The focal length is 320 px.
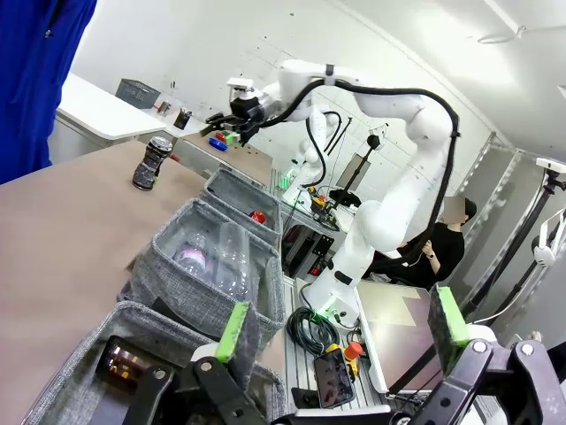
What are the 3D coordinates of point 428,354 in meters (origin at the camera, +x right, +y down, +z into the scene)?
(0.344, 0.325, 0.658)

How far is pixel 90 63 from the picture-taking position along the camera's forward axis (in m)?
2.201

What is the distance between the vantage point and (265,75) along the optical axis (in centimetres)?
287.8

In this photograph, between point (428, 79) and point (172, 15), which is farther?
point (428, 79)

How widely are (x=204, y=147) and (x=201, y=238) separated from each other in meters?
1.461

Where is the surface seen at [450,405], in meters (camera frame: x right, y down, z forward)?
(0.043, 0.049, 0.065)

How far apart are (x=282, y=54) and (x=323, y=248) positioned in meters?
1.846

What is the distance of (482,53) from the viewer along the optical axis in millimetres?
1914

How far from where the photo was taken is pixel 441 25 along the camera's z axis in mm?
1944

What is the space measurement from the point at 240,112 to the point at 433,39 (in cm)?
234.2

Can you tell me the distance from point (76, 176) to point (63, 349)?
44.1 centimetres

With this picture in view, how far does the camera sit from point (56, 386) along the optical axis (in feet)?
0.585

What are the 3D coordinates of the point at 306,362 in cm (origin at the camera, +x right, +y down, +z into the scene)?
(5.9, 36.3, 74.5)

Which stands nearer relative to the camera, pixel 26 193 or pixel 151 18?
pixel 26 193

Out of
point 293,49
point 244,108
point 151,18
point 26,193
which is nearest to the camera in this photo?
point 26,193

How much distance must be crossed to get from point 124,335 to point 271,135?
2.830m

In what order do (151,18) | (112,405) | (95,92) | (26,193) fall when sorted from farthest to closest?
(151,18) > (95,92) > (26,193) > (112,405)

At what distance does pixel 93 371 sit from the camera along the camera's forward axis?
28.1 cm

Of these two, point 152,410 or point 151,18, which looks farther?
point 151,18

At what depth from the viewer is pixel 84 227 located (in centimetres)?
48.7

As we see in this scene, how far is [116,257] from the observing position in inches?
18.85

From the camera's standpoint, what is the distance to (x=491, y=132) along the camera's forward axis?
3108mm

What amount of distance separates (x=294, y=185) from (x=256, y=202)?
1.061 meters
